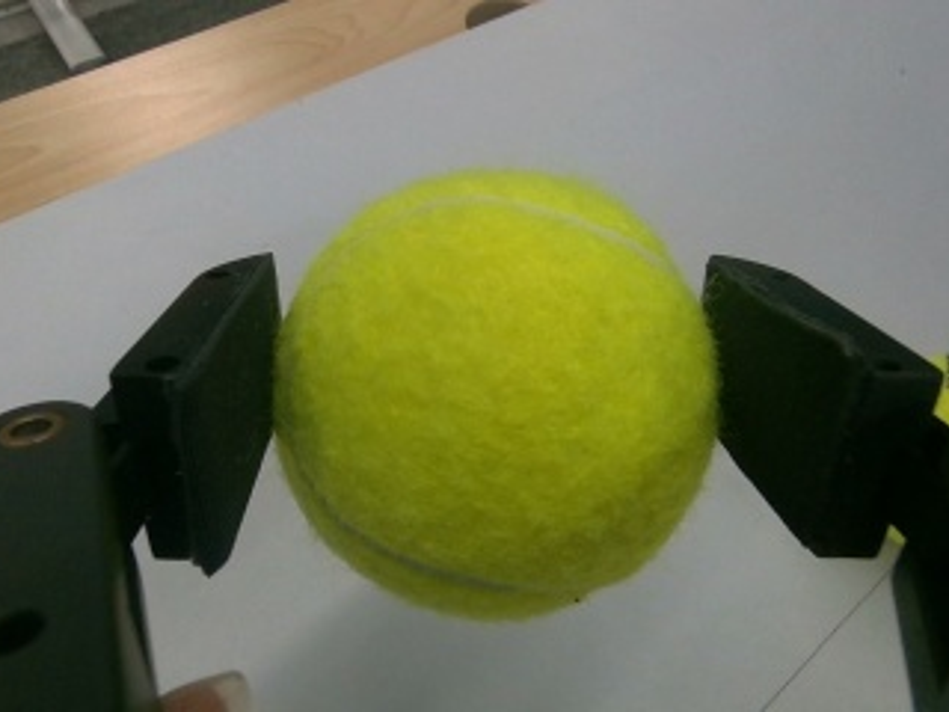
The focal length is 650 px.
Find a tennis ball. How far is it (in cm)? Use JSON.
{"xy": [493, 393], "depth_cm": 8.5}
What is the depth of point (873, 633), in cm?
20.1
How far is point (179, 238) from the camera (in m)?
0.258
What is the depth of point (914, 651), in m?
0.071
